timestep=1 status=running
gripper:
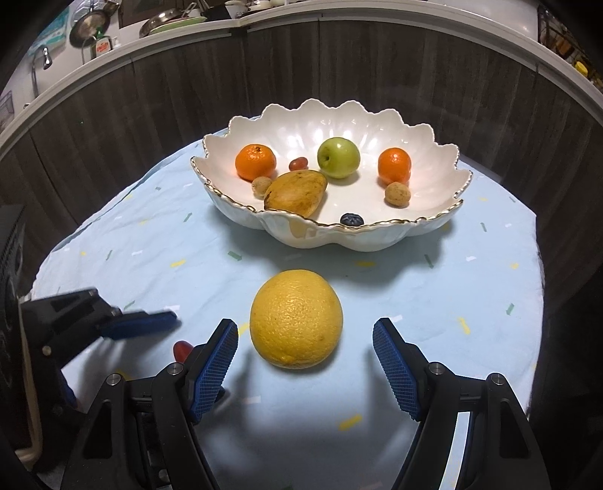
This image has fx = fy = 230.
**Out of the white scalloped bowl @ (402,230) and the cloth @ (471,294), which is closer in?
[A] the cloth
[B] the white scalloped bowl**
B

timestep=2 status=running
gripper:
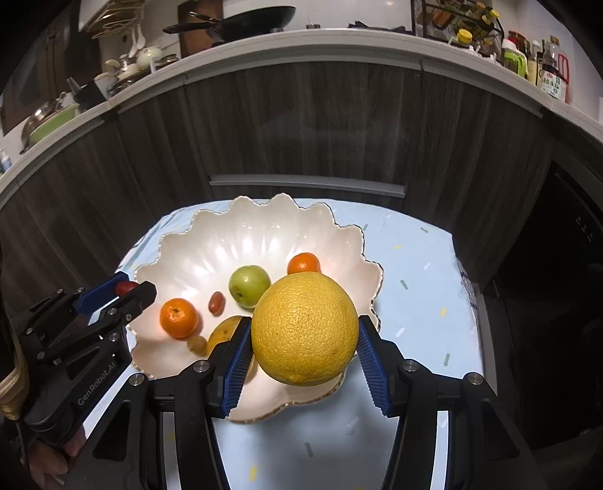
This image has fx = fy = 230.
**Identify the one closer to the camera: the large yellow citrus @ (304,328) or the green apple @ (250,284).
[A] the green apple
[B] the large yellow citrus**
B

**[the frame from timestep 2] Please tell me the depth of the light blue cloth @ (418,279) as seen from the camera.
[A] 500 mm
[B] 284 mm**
B

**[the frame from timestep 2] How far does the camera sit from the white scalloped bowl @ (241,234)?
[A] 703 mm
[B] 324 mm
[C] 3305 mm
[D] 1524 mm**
B

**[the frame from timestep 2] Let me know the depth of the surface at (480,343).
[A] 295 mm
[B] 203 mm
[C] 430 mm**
B

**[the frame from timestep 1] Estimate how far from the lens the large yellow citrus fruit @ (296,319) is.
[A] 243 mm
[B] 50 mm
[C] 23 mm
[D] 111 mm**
D

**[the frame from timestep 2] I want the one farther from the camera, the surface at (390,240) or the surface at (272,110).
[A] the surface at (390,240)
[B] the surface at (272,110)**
B

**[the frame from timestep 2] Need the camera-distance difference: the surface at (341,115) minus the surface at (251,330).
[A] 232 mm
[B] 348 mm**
B

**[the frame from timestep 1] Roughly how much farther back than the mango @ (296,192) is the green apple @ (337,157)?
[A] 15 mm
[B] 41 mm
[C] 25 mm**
B

